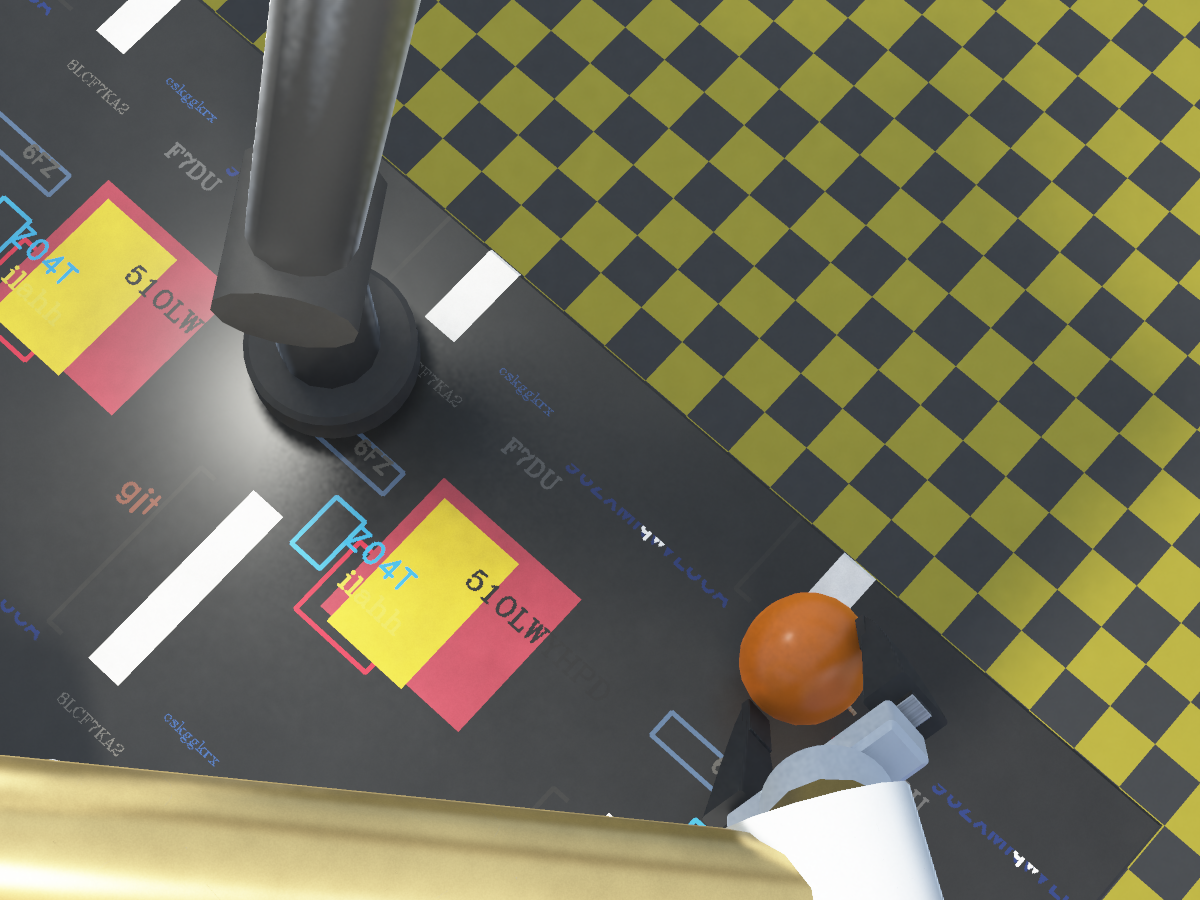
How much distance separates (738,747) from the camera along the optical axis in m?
1.321

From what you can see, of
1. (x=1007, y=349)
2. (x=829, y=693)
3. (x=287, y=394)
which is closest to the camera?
(x=829, y=693)

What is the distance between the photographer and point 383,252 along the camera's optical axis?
60.35 inches

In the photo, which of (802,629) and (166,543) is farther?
(166,543)

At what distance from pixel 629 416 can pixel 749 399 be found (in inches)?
33.91

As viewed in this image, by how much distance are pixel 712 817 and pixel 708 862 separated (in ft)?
0.667

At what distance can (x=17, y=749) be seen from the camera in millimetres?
1441

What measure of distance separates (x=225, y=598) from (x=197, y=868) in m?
0.502

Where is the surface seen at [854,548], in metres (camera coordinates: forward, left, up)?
(2.310, -0.245, -0.095)

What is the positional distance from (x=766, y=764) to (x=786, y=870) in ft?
0.825

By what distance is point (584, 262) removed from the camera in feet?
7.854

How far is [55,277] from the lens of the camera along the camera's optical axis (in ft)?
5.011

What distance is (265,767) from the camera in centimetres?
143.8

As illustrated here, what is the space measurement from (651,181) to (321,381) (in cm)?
101.2

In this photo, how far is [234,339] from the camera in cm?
151.6

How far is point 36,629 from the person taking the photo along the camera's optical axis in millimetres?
1462

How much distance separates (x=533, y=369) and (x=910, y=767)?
1.371 feet

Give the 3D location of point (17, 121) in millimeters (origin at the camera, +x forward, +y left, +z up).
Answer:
(1558, 379, 214)

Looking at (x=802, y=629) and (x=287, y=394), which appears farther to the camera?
(x=287, y=394)

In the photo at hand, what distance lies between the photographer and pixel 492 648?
145.9 cm

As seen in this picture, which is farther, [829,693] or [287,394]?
[287,394]

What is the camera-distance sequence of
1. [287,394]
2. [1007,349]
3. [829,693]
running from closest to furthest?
[829,693] < [287,394] < [1007,349]

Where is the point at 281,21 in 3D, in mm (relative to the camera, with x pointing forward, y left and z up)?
(1011, 134, 181)
